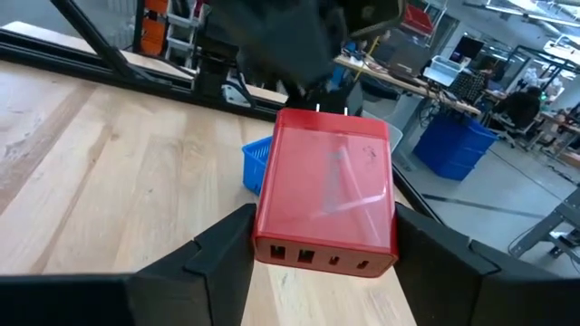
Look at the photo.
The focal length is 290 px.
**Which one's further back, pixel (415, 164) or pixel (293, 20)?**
Pixel (415, 164).

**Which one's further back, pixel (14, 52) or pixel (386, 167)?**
Pixel (14, 52).

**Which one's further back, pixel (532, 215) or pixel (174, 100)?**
Pixel (532, 215).

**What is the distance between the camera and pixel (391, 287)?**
34.2 cm.

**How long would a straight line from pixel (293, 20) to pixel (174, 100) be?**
46.0 cm.

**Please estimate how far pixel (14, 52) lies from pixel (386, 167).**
57.7 cm.

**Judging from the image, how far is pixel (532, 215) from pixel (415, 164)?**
141.2 cm.

